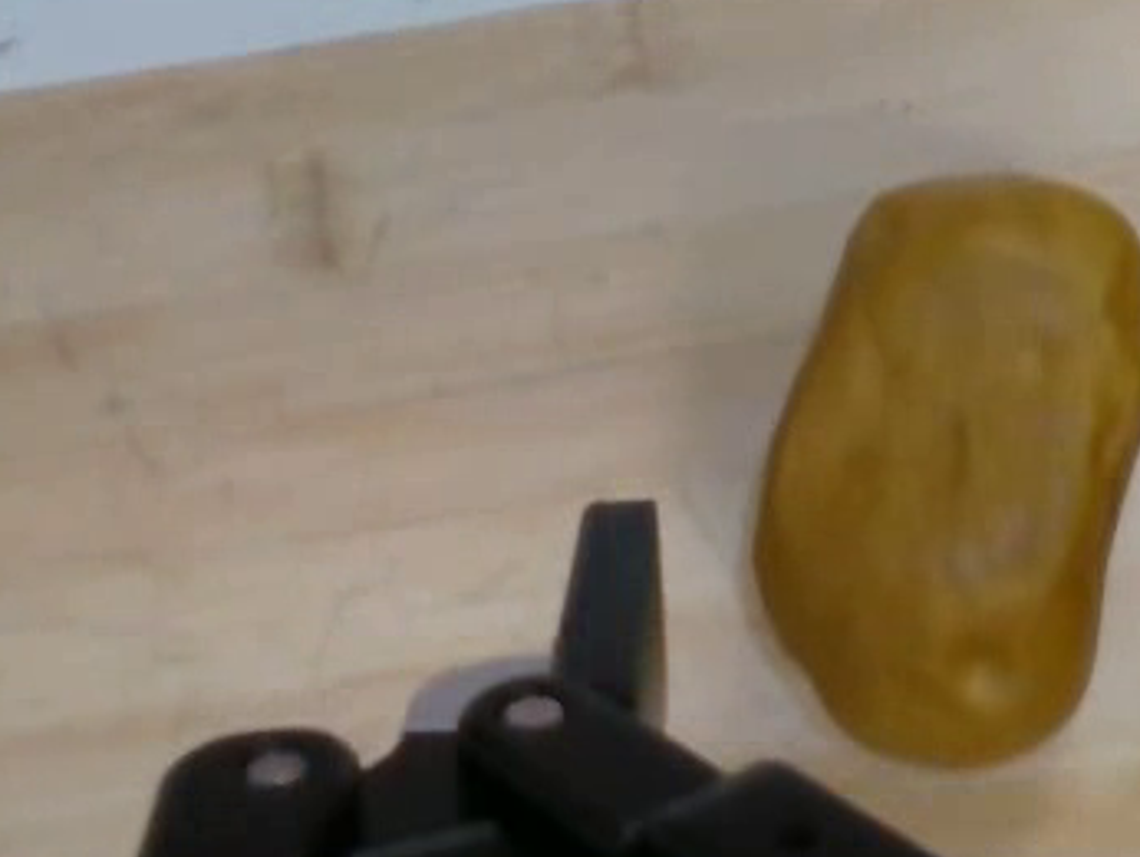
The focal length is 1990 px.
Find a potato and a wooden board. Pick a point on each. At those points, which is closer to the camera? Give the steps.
Potato: pixel (963, 463), depth: about 29.8 cm
Wooden board: pixel (261, 380), depth: about 36.2 cm
Comparison: 29.8 < 36.2
Closer to the camera: potato
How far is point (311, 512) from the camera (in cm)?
35.6
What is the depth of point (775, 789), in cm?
11.5
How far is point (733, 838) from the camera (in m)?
0.111
